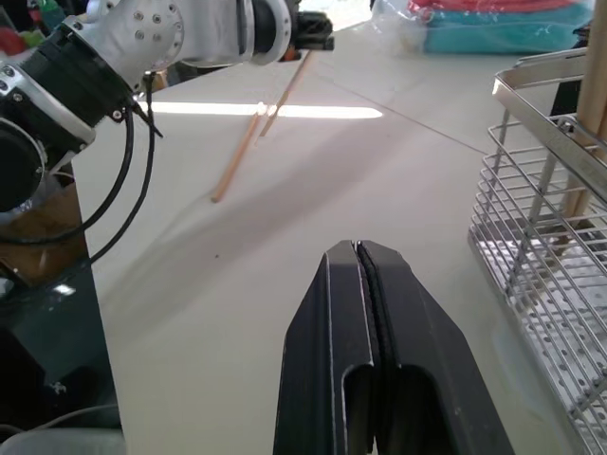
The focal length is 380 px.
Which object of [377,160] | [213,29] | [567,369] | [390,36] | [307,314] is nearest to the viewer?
[307,314]

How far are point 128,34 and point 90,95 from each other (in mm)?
47

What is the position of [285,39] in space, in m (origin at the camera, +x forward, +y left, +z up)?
(0.307, 0.013, 0.158)

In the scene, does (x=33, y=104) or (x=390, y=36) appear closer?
(x=33, y=104)

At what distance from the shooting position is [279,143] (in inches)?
18.30

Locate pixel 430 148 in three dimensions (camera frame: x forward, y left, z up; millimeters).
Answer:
(410, -143, 90)

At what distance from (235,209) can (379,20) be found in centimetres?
43.7

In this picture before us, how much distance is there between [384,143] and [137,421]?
1.176 feet

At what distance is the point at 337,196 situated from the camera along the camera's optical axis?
371mm

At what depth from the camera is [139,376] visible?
26.0 cm

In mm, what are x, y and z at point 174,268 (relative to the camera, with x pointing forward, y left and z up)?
(333, 114, -35)

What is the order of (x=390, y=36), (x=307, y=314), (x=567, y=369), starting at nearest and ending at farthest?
(x=307, y=314) < (x=567, y=369) < (x=390, y=36)

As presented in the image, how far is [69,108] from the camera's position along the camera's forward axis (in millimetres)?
241

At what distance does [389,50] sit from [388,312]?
2.242 feet

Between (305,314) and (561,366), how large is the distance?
0.217 metres

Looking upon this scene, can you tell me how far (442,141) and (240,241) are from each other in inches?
9.88

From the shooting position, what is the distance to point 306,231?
0.340 m

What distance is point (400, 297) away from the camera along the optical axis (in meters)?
0.069

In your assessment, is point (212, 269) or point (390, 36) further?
point (390, 36)

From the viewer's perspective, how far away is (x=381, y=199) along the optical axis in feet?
1.171

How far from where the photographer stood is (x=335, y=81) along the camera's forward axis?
1.924 feet

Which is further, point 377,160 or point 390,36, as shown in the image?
point 390,36

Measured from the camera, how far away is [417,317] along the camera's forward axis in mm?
65
